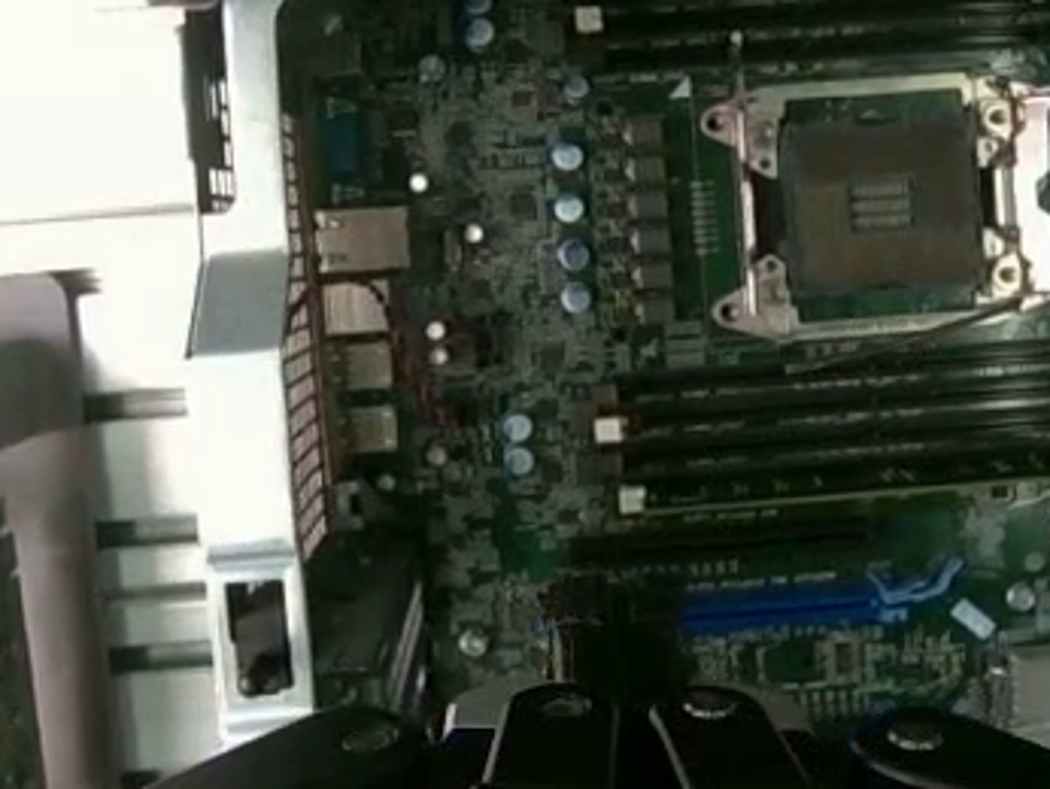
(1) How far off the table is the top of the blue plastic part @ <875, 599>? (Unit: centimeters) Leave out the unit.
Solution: 2.8
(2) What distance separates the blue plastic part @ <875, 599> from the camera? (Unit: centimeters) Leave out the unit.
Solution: 35.0
